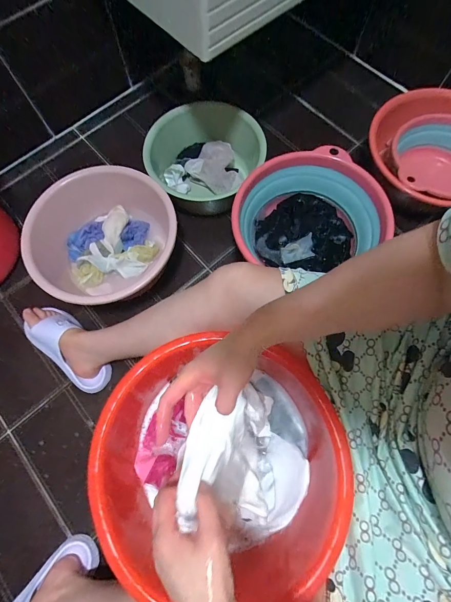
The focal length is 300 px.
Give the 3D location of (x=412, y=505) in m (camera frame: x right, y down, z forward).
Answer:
(0.235, 0.256, 0.381)

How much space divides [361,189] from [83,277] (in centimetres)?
74.1

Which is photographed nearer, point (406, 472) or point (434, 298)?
point (434, 298)

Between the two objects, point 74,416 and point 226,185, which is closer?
point 74,416

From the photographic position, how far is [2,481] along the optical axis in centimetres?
72.5

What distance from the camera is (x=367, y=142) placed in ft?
2.90

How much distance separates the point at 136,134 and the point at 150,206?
1.212 ft

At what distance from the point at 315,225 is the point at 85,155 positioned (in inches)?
29.51

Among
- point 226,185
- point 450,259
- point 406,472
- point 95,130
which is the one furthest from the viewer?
point 95,130

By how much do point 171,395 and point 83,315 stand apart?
21.40 inches

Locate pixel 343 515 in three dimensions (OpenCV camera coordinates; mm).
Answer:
(150, 272, 386)

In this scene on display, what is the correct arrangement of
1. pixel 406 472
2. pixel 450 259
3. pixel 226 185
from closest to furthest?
pixel 450 259, pixel 406 472, pixel 226 185

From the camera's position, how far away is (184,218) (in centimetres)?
90.1

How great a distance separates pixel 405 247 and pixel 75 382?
28.20 inches

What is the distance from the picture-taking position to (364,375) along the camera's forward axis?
43.7 centimetres

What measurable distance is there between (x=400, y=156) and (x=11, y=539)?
1.36m

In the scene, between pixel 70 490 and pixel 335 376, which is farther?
pixel 70 490

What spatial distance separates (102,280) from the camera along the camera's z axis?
2.619 feet

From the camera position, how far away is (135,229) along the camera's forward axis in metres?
0.81

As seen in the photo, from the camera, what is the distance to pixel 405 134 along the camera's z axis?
82.5cm

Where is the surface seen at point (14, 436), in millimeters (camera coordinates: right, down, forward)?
(-486, 311, 699)

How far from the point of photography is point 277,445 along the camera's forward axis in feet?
1.70

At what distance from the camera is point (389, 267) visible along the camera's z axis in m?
0.31
